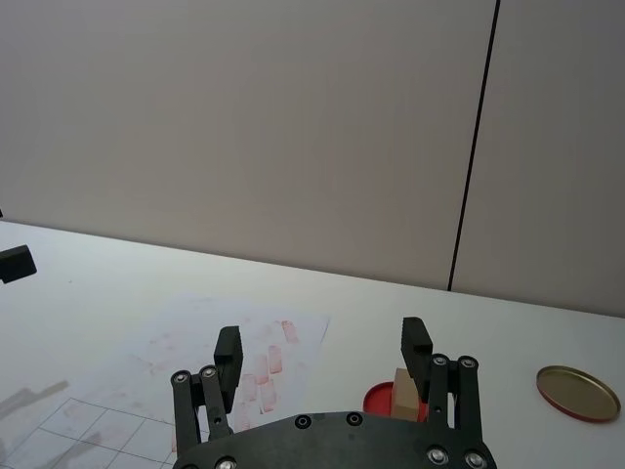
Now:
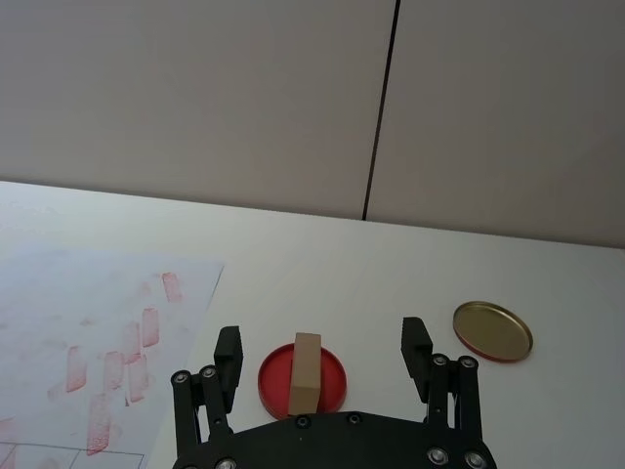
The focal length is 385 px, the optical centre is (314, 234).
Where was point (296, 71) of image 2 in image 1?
[395, 168]
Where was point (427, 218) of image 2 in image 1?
[508, 292]
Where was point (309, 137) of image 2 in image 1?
[403, 218]
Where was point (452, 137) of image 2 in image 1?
[528, 220]
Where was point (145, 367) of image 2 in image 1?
[273, 388]
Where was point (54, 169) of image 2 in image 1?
[200, 238]
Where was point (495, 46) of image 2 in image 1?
[562, 148]
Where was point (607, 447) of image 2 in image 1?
out of view
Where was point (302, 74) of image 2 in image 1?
[399, 170]
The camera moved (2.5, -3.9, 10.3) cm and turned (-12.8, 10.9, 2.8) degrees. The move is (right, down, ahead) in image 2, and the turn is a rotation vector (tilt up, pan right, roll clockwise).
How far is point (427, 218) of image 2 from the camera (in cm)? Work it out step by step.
In image 1: (508, 292)
Lens distortion: small
Without the rotation = (508, 292) rotated by (12.8, -10.9, -2.8) degrees = (423, 197)
Disparity in y = 197 - 218 = -21 px
Pixels from centre = 197 - 234 = -37 px
Depth = (focal length × move down - pixels from centre × move ahead) / disparity = (385 × (-3.9) - (-37) × 10.3) / (-21) = (-1501.5 - (-381.1)) / (-21) = -1120.4 / (-21) = 53.4 cm
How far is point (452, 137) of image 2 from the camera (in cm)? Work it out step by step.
In image 1: (528, 220)
Lens distortion: small
Without the rotation = (528, 220) rotated by (12.8, -10.9, -2.8) degrees = (443, 128)
Disparity in x = 443 - 452 = -9 px, too small to triangulate
Depth ≈ 45.7 cm
